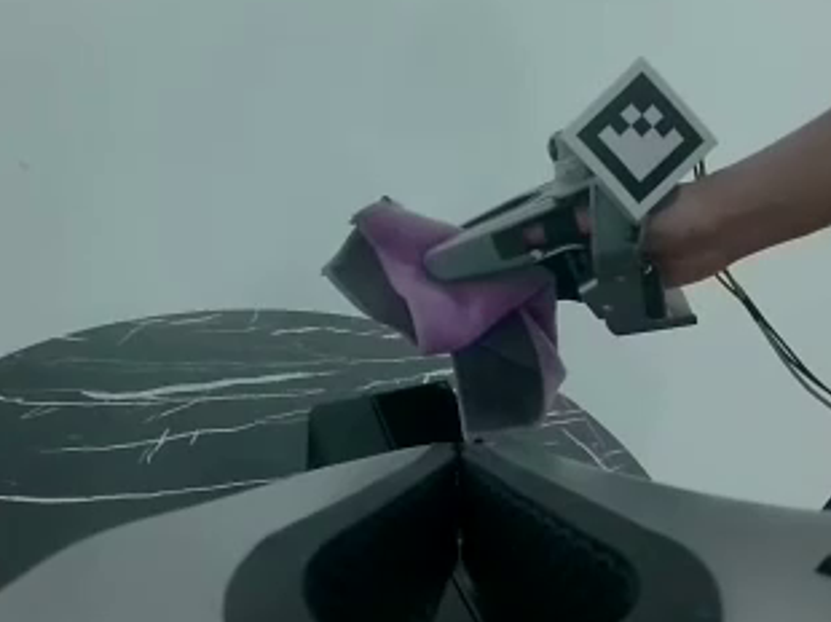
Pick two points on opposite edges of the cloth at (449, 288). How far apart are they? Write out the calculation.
Physical size ≈ 20.1 cm
Edges: (376, 205), (551, 405)
Size in pixels = √((551 − 376)² + (405 − 205)²) = 266 px
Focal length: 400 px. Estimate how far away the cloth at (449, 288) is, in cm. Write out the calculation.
Distance from the camera = focal length × physical size / size in pixels = 400 × 20.1 / 266 = 30.2 cm
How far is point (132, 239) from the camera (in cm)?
77.4
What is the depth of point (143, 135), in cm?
77.3
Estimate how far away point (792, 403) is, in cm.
70.8
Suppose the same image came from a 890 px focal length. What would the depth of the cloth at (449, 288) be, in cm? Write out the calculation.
Distance from the camera = focal length × physical size / size in pixels = 890 × 20.1 / 266 = 67.3 cm
